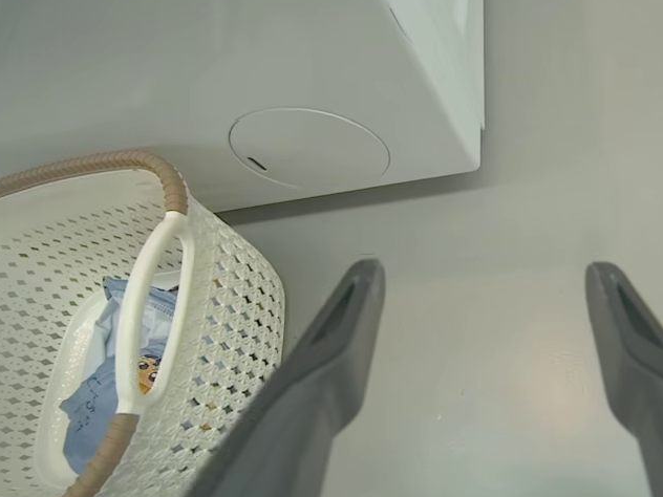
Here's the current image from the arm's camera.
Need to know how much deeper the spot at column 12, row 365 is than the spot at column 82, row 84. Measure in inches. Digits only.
6.7
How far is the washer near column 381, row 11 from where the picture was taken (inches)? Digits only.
9.7
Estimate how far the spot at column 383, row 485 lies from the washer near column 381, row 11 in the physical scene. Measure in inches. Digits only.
11.3
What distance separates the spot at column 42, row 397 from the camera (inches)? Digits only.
20.1
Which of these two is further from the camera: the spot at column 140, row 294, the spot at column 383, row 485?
spot at column 383, row 485
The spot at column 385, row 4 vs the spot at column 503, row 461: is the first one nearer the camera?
Yes.
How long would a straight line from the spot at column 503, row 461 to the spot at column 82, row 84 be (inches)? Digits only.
13.1
